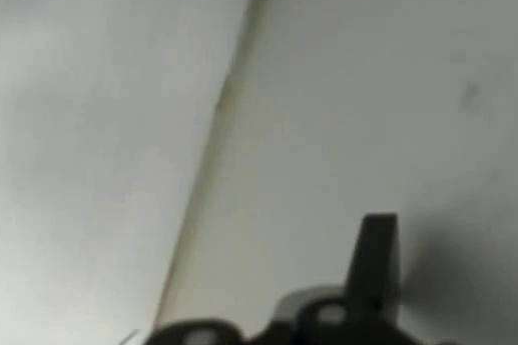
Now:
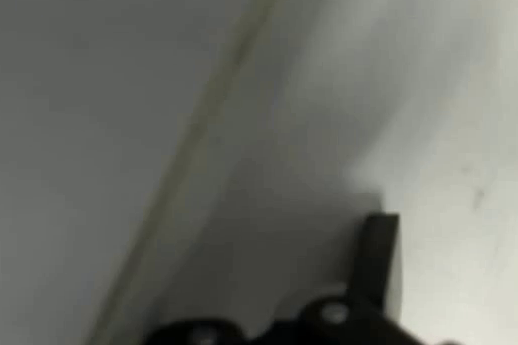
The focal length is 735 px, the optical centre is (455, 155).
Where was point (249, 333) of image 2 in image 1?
on the gripper
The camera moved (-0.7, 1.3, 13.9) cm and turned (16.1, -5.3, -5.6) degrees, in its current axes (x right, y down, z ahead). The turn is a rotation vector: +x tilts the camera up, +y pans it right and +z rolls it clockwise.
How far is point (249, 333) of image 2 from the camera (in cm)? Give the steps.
Same point in image 1: it moves with the camera, so can't triangulate
Depth ≈ 13.0 cm
